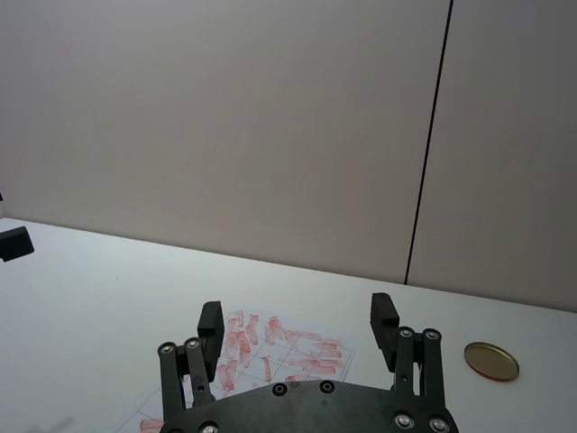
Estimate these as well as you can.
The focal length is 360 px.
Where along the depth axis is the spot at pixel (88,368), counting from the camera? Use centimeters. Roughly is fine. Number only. 45
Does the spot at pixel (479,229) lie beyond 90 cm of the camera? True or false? False
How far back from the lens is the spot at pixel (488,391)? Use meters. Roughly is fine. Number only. 0.42
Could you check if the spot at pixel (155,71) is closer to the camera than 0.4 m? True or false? False
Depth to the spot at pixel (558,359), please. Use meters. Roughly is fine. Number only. 0.47
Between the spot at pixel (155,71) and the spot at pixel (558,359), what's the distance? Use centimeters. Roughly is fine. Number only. 77
